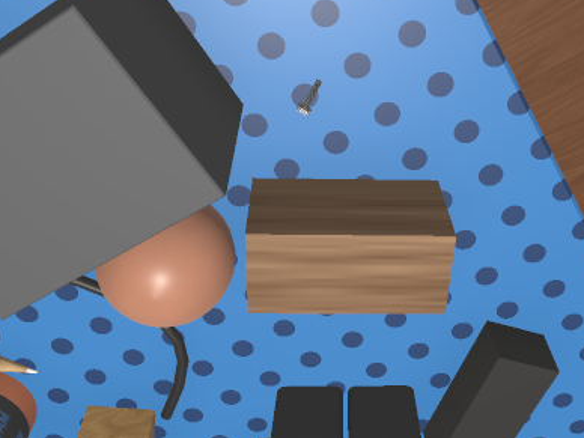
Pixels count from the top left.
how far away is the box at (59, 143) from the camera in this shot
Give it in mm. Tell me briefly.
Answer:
The estimated depth of the box at (59, 143) from the camera is 255 millimetres.
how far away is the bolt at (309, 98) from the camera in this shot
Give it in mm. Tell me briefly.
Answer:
The estimated depth of the bolt at (309, 98) from the camera is 332 millimetres.
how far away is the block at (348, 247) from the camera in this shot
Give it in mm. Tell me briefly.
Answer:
The estimated depth of the block at (348, 247) from the camera is 321 millimetres.
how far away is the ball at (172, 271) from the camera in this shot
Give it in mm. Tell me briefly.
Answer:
The estimated depth of the ball at (172, 271) from the camera is 315 millimetres.
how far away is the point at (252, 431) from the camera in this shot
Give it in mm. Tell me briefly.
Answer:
The estimated depth of the point at (252, 431) from the camera is 461 millimetres.
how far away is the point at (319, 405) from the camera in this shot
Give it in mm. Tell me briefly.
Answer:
The estimated depth of the point at (319, 405) from the camera is 111 millimetres.
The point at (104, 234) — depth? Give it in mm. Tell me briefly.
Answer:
The depth of the point at (104, 234) is 275 millimetres.
